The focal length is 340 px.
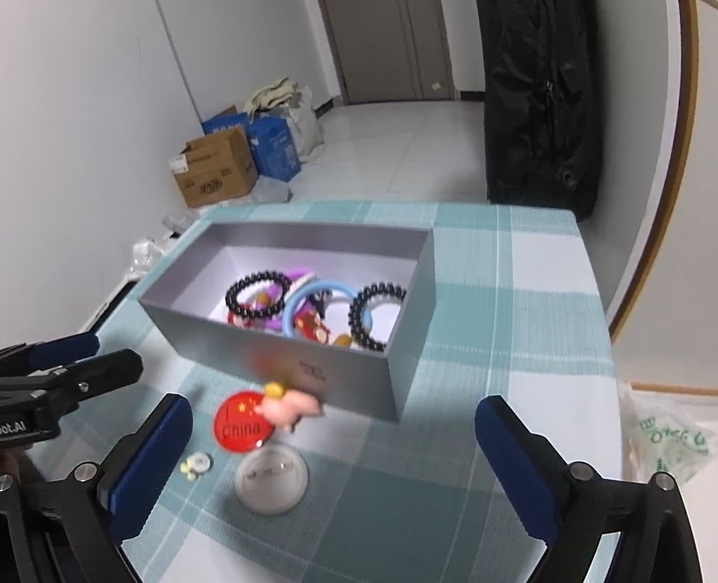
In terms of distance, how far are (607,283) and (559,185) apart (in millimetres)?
136

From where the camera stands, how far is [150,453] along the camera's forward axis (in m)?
0.07

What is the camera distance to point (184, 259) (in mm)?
238

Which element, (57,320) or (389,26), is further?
(389,26)

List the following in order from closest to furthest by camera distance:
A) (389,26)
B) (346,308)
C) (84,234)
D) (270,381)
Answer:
(270,381) → (346,308) → (84,234) → (389,26)

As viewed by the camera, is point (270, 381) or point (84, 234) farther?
point (84, 234)

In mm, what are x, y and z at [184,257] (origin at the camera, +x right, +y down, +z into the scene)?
(-133, -27, 238)

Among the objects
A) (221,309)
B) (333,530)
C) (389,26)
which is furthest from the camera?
(389,26)

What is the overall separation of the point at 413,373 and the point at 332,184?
4.126ft

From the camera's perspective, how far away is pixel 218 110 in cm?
129.6

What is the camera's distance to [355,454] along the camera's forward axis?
0.17 meters

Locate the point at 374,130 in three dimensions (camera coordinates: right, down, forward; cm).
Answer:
(9.8, -89.8, 177.1)

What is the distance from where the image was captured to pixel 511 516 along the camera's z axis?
0.13 metres

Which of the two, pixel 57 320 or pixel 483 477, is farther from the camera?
pixel 57 320

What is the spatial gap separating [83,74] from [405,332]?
1.23 meters

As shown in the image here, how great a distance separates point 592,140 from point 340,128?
1.82m

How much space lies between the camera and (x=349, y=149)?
1617 mm

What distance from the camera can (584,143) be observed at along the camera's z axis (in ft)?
1.09

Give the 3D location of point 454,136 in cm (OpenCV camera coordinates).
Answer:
(49.4, -78.3, 156.7)

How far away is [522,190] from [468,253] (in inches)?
9.19

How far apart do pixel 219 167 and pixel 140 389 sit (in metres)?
1.02

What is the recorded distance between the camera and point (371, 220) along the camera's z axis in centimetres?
33.6

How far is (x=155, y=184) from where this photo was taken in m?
1.05
